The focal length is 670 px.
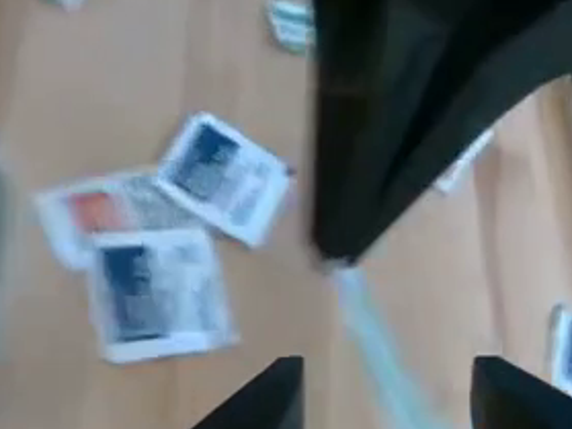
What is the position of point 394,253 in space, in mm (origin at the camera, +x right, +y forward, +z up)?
(51, 307, -18)

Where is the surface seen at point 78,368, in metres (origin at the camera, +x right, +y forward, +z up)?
(-0.070, 0.227, -0.053)

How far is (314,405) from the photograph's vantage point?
254 millimetres

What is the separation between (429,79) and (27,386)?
0.161m

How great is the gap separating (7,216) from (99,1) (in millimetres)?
171

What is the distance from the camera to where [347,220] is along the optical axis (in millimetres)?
150

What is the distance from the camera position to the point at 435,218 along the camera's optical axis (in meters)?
0.328

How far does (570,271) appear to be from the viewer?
1.149ft

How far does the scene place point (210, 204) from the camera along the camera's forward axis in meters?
0.279

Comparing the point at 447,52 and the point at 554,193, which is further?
the point at 554,193

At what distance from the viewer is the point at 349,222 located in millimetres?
150

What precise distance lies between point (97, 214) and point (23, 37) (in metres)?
0.082

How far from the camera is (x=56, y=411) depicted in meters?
0.218

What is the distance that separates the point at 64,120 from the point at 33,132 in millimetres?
14

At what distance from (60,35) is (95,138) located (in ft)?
0.165

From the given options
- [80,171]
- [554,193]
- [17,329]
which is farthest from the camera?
[554,193]

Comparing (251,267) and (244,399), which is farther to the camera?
(251,267)

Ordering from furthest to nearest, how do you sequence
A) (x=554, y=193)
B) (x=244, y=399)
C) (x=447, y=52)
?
(x=554, y=193) → (x=447, y=52) → (x=244, y=399)

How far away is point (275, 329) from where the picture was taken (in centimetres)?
26.4

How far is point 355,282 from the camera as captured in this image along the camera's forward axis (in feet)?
0.953

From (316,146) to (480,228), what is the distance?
20.6 cm

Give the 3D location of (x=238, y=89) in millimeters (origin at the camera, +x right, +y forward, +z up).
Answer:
(-21, 314, 57)

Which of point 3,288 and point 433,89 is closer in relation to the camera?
point 433,89
